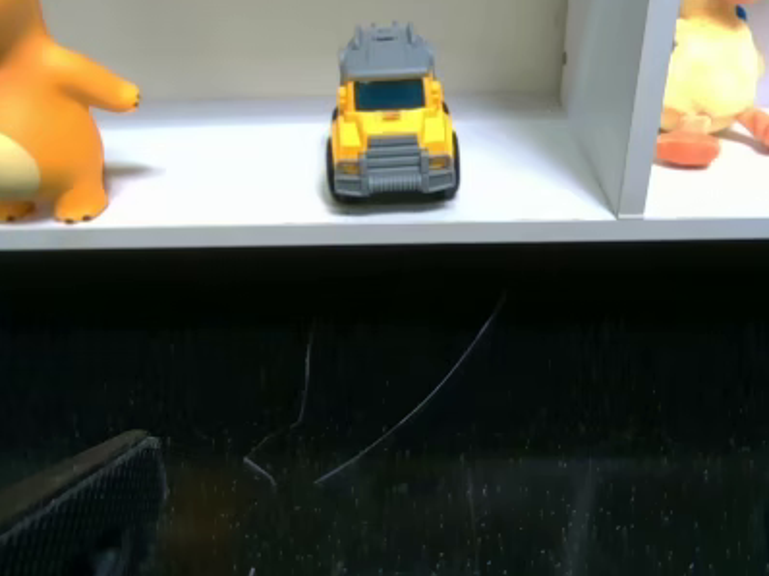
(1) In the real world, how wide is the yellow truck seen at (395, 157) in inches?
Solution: 2.1 inches
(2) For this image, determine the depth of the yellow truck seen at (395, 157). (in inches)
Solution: 11.1 inches
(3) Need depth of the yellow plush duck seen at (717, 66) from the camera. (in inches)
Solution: 13.1 inches
